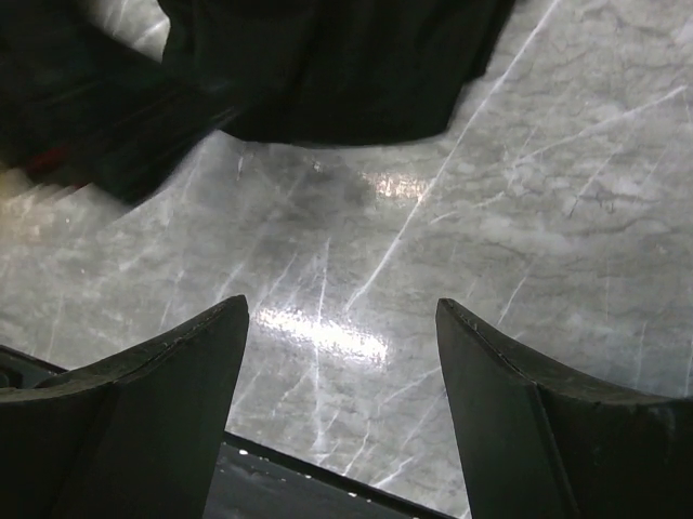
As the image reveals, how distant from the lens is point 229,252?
29.9 cm

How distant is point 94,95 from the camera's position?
14.9 centimetres

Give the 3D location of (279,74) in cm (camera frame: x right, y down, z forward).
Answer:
(-4.8, -11.7, 26.9)

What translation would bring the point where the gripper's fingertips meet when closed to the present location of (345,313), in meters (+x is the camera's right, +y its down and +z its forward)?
(0.000, 0.017, 0.123)

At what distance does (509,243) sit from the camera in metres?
0.246

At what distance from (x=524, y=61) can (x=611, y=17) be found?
49mm

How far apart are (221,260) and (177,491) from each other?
220 millimetres

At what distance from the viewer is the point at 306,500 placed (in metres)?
0.275

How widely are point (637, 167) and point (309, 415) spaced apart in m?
0.244

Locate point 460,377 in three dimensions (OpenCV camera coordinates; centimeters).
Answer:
(2.9, 3.3, 11.7)

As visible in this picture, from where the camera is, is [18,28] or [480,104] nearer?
[18,28]

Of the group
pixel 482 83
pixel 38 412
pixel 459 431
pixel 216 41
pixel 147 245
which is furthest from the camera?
pixel 147 245

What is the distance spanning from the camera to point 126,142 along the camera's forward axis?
0.162 meters

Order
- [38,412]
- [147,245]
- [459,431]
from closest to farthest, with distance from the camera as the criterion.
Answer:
[38,412] < [459,431] < [147,245]

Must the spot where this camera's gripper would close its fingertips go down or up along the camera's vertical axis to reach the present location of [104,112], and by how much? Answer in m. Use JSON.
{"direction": "up", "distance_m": 0.071}

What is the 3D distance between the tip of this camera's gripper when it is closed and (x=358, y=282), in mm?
122

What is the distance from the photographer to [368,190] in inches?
10.66

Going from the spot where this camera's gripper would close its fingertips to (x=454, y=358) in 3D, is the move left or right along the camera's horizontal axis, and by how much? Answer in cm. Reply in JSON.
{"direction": "right", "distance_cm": 3.5}

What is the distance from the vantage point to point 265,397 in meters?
0.287

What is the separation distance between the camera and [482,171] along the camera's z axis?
251mm

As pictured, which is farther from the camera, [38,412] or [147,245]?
[147,245]

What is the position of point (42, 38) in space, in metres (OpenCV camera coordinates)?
(-0.096, -0.068, 0.130)

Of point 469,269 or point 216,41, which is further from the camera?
point 216,41

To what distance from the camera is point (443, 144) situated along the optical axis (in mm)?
258

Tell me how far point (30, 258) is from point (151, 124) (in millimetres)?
270

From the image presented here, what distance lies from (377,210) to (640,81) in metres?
0.161

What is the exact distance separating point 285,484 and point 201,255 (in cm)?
16.7
